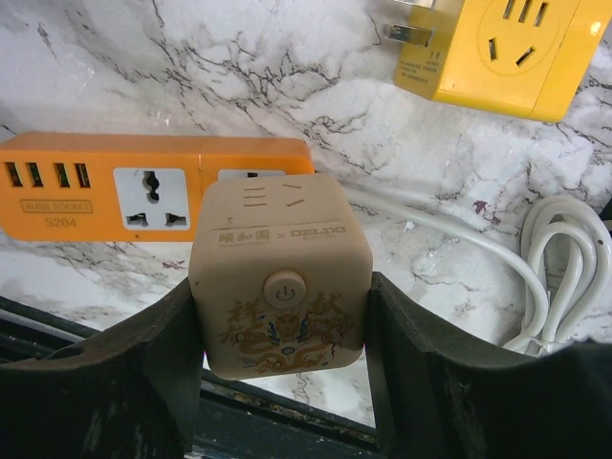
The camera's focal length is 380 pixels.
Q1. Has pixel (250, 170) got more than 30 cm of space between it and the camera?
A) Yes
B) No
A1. B) No

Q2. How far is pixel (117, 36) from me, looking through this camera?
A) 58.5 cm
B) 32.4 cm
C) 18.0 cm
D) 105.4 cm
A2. C) 18.0 cm

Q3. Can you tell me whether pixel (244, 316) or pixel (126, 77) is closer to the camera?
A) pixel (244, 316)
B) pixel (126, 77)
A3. A) pixel (244, 316)

